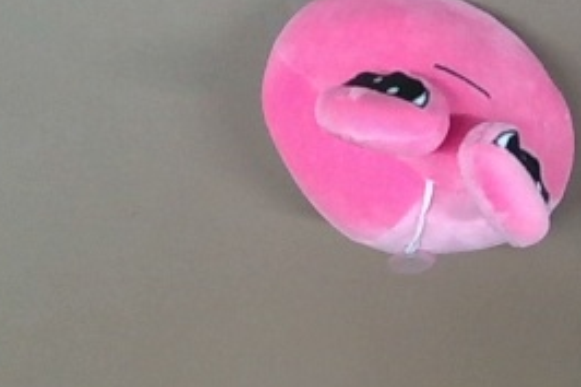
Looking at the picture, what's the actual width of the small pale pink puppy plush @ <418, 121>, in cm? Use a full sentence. The span of the small pale pink puppy plush @ <418, 121> from edge to edge is 18.7 cm.
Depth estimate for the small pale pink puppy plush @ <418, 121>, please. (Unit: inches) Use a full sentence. Seen from the camera, the small pale pink puppy plush @ <418, 121> lies at a depth of 14.9 in.
